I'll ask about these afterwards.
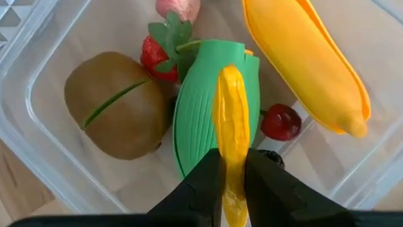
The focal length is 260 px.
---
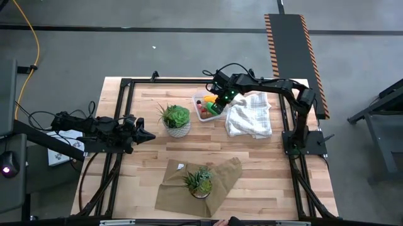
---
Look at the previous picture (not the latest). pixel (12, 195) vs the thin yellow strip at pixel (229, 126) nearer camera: thin yellow strip at pixel (229, 126)
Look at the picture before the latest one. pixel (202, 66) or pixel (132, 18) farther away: pixel (132, 18)
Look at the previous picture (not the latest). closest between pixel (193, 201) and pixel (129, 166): pixel (193, 201)
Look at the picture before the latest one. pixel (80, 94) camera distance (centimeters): 14.8
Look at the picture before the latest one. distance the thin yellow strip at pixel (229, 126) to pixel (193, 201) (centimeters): 3.8
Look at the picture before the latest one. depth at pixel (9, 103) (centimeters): 13.2
